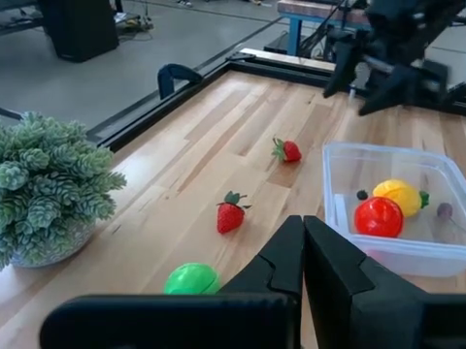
**Is the strawberry at (230, 217) to the gripper's left or to its right?**
Left.

**The red tomato, left of the hand or right of it?**
Right.

**How much does the wrist need to advance for the fingertips to be even with the red tomato? No need to be exact.**
Approx. 213 mm.

